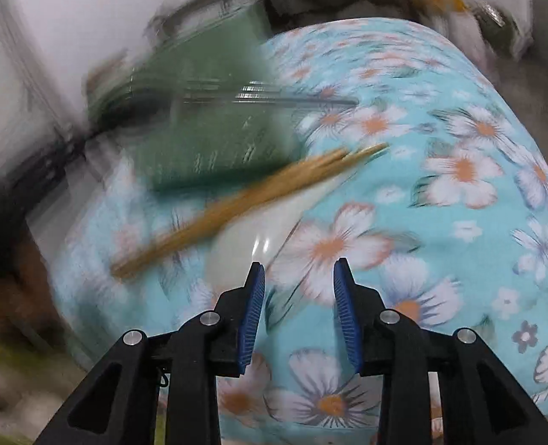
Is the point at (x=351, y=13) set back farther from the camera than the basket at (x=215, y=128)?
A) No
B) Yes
B
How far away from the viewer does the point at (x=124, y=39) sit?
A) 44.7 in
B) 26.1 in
A
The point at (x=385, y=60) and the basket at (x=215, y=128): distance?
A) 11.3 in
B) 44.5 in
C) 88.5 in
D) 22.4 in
A
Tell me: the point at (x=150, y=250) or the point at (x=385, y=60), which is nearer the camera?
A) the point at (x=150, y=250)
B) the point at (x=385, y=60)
A
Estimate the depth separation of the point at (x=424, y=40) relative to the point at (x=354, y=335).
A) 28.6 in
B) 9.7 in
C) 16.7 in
B
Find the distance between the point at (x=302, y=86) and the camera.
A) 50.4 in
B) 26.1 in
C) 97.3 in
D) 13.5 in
D
